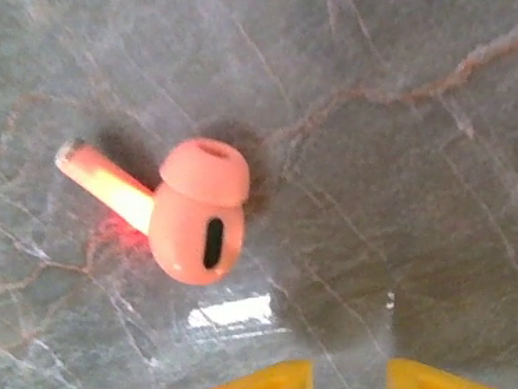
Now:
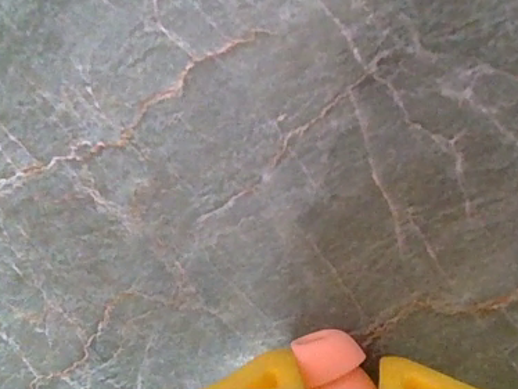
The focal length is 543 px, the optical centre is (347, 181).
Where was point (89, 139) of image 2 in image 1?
out of view
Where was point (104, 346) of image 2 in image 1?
[9, 162]
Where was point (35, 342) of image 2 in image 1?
out of view
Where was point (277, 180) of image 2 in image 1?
out of view
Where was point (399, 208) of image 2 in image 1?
out of view
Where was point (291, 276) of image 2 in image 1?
[214, 65]
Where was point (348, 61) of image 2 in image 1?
out of view
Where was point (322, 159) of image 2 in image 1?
out of view
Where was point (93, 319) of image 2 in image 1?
out of view
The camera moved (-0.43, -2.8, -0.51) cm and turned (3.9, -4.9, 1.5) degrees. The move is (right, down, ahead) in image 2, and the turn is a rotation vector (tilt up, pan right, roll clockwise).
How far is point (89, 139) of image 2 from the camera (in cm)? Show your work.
In image 1: out of view, so can't triangulate
Depth ≈ 9.3 cm
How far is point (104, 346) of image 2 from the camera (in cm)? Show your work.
In image 1: (9, 162)
Lens distortion: small
Corrected for the turn = (9, 162) rotated by (-3.9, 4.9, -1.5) degrees = (70, 207)
Shift in y = 207 - 346 = -139 px
Pixels from centre = 207 - 181 = 26 px
Depth = (focal length · move down - pixels from centre · move ahead) / shift = (543 · (-2.8) - 26 · (-0.51)) / (-139) = (-1520.4 - (-13.26)) / (-139) = -1507.14 / (-139) = 10.8 cm
